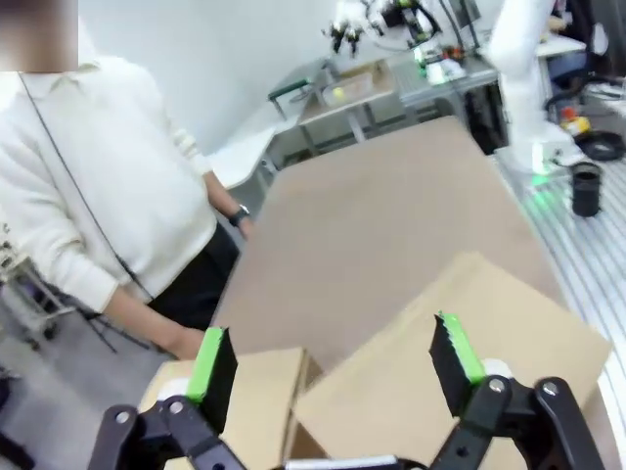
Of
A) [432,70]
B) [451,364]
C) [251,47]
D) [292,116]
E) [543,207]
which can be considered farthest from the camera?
[251,47]

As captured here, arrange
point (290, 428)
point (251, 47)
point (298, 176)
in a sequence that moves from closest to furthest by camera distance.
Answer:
1. point (290, 428)
2. point (298, 176)
3. point (251, 47)

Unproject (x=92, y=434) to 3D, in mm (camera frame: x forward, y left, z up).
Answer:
(1605, 1325, -1160)

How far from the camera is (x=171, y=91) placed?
220.1 centimetres

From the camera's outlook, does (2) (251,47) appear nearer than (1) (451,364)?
No

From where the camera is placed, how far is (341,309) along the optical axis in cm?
55.1

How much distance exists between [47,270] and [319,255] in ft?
1.717

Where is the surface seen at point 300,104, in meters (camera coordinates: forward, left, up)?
(2.001, 0.075, 0.808)

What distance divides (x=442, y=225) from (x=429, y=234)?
0.099ft

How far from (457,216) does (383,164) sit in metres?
0.317

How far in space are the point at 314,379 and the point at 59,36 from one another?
764 mm

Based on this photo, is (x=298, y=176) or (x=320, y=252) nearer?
(x=320, y=252)

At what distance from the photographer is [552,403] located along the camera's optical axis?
0.075m

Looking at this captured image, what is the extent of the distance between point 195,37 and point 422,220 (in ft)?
9.006

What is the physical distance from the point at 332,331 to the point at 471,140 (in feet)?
1.957

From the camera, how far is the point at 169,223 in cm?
69.9

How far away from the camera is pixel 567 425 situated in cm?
6.6

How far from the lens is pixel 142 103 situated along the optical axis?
2.239 feet

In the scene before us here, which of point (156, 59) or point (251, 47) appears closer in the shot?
point (156, 59)

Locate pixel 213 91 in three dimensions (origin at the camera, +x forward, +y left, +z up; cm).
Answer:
(266.7, 82.0, 122.5)

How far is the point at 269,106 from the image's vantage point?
8.001ft

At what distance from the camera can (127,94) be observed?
25.45 inches

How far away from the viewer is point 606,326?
1.427 ft
